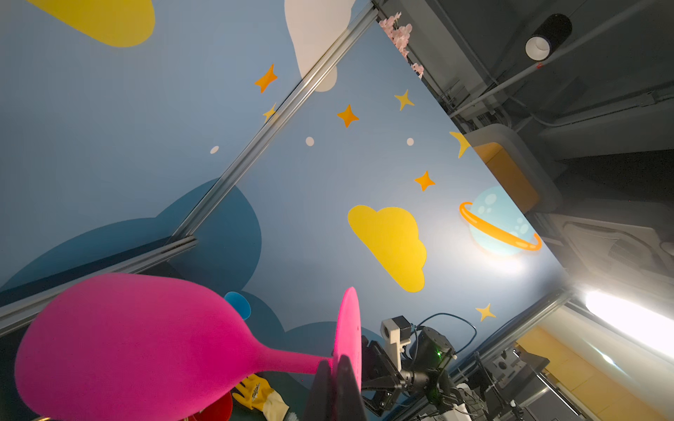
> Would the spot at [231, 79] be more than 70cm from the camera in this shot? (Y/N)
N
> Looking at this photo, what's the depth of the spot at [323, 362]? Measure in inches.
Around 3.6in
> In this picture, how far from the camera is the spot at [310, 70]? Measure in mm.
Around 658mm
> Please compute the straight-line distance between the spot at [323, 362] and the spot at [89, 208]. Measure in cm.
Around 50.6cm
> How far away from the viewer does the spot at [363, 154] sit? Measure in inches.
Around 28.9in
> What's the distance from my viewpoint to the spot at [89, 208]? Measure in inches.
Around 15.4in
